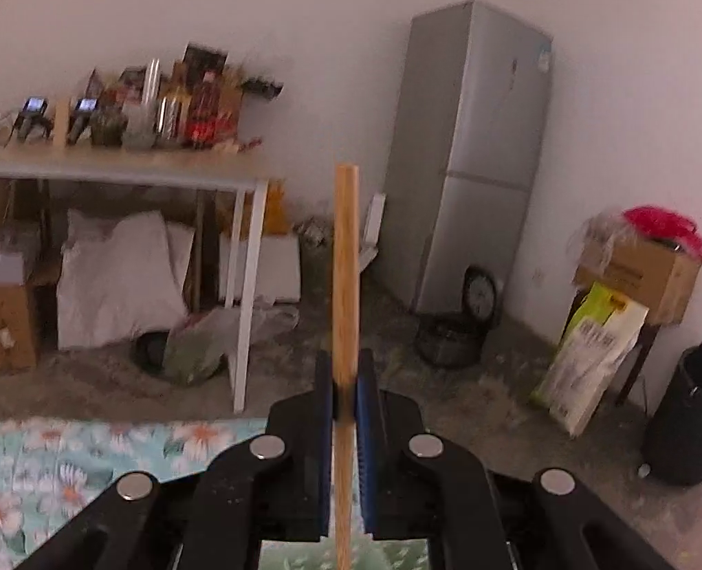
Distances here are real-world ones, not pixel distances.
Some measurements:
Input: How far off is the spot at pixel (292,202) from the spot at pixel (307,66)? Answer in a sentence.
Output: Taking depth into account, the spot at pixel (307,66) and the spot at pixel (292,202) are 0.73 m apart.
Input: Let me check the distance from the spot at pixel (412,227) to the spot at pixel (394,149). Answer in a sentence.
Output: A string stretched from the spot at pixel (412,227) to the spot at pixel (394,149) would measure 0.48 m.
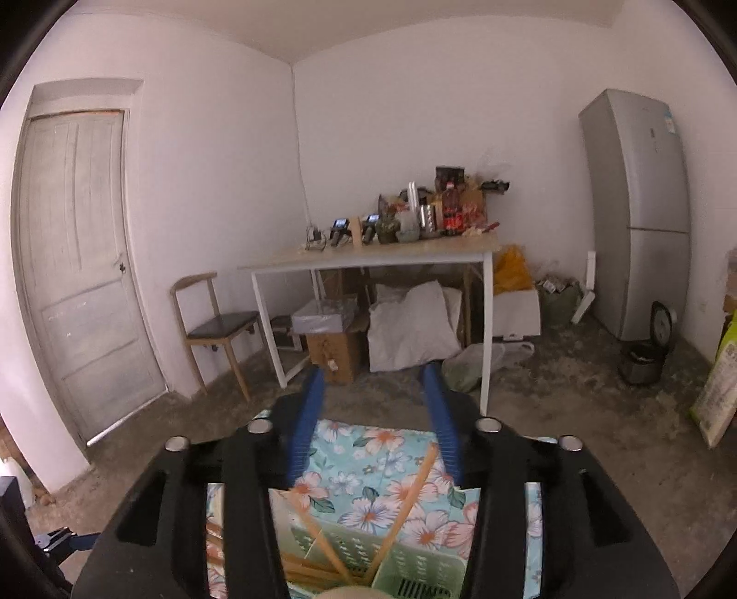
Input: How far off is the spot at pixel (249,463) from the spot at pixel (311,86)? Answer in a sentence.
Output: Taking depth into account, the spot at pixel (311,86) and the spot at pixel (249,463) are 2.98 m apart.
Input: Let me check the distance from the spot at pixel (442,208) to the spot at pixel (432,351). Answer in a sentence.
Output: A string stretched from the spot at pixel (442,208) to the spot at pixel (432,351) would measure 0.77 m.
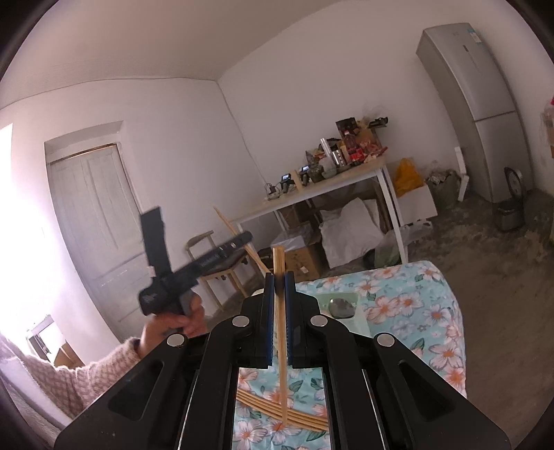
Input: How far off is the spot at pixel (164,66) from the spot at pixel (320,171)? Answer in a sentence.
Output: Taking depth into account, the spot at pixel (320,171) and the spot at pixel (164,66) are 2.21 m apart.
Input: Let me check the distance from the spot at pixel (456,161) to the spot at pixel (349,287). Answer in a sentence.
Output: A string stretched from the spot at pixel (456,161) to the spot at pixel (349,287) would measure 2.05 m.
